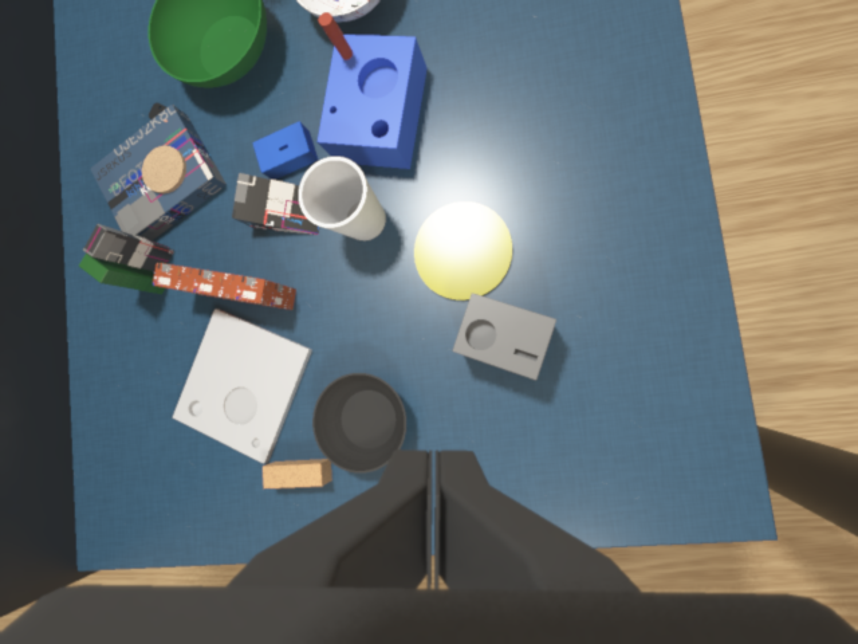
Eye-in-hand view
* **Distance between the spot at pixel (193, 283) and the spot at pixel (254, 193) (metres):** 0.12
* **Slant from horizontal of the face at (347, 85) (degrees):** 0
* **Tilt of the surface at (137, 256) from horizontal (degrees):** 90
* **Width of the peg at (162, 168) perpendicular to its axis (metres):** 0.05
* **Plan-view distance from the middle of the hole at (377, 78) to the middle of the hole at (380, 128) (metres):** 0.05
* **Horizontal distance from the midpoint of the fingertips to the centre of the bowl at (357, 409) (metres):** 0.15
